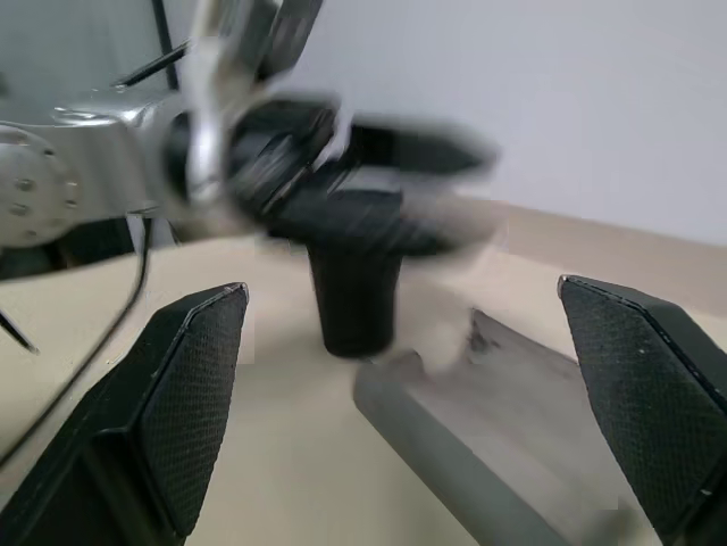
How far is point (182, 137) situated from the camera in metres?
0.20

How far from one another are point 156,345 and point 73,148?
16.5 centimetres

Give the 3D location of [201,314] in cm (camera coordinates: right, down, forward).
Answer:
(-2.7, 0.7, 7.7)

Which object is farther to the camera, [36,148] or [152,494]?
[36,148]

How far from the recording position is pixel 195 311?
3.01 inches

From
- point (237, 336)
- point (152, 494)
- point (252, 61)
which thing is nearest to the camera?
point (152, 494)

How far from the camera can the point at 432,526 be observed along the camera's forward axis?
208mm

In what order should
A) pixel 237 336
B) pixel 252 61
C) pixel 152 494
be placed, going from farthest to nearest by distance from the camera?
1. pixel 252 61
2. pixel 237 336
3. pixel 152 494

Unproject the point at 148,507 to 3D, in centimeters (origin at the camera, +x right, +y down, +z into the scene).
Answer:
(-2.9, 3.3, 6.2)

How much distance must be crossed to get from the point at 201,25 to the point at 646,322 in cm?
18.0

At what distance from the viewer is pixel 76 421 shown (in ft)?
0.19

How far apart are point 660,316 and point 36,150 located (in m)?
0.22

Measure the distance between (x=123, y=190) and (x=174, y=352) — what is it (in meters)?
0.17

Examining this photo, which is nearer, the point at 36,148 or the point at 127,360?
the point at 127,360

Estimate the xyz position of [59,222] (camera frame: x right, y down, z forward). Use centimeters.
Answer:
(-13.3, -2.2, 19.8)

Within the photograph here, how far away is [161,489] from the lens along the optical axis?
0.204 ft

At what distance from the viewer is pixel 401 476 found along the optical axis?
0.24 m

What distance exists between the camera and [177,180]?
0.20 m

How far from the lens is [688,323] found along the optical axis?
7.1 cm

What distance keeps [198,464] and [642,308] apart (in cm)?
7.8

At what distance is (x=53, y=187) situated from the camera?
192 millimetres

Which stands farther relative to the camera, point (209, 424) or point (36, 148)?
point (36, 148)
